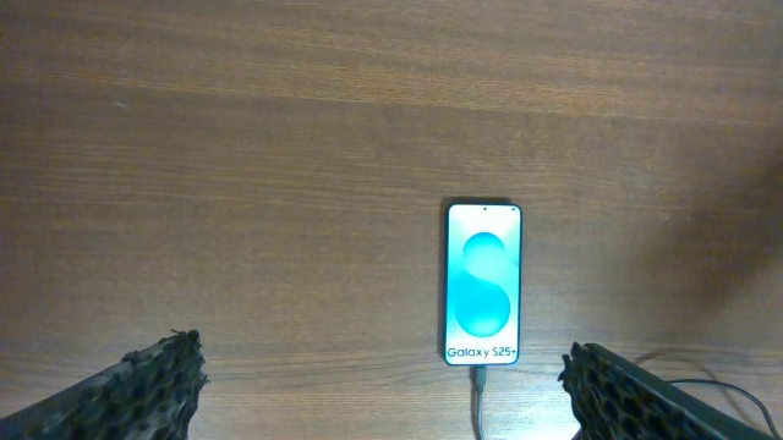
Ignoring sideways offset, the phone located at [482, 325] is ahead of the fingertips along the tool axis by 234 millimetres.
The left/right displacement of the phone relative to the tool tip is 88 millimetres to the right.
